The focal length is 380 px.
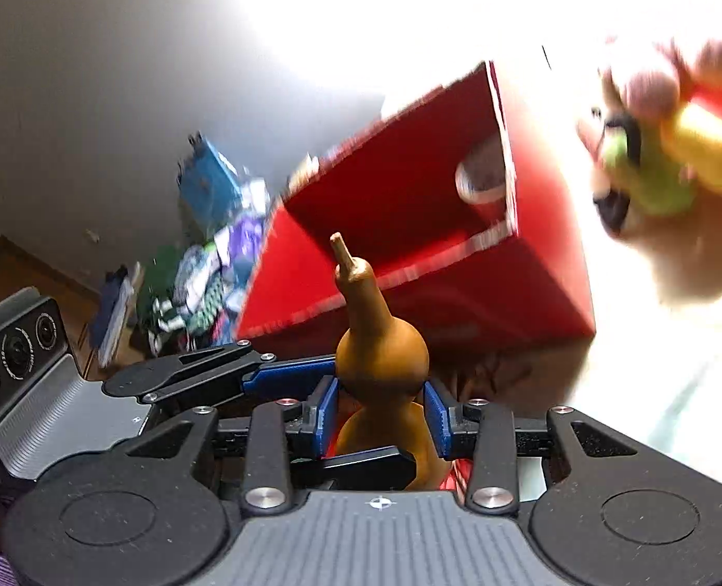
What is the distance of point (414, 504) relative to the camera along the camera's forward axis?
56 millimetres

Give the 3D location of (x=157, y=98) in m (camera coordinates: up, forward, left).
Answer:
(0.499, 0.813, 0.533)

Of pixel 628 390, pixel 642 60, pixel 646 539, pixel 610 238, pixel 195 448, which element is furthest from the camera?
pixel 610 238

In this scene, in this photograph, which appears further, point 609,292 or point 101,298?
point 101,298

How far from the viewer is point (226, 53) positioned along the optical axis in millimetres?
693

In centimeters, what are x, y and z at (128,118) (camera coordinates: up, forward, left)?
(49.1, 87.6, 66.7)

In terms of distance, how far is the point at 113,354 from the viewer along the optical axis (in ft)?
3.550

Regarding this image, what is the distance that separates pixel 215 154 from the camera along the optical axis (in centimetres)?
89.5

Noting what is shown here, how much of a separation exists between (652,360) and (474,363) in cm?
14.0

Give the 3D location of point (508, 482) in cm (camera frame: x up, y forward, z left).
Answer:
(-3.4, 5.9, -2.6)

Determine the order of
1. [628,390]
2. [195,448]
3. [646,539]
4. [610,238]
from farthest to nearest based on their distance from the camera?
[610,238]
[628,390]
[195,448]
[646,539]

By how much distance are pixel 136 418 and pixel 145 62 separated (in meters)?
0.943

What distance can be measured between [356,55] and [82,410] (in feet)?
2.473

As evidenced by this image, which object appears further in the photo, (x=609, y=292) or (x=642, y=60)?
(x=609, y=292)

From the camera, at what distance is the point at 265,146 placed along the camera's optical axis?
924 mm

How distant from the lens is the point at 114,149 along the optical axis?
99.3cm

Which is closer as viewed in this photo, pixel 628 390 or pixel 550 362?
pixel 628 390

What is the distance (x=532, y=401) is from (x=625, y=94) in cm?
21.6

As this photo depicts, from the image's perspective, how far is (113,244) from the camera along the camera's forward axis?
1.532 metres

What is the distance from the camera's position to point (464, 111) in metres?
0.308

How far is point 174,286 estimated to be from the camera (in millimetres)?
835

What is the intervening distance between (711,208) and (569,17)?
0.412m

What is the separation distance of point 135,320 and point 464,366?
3.254 feet
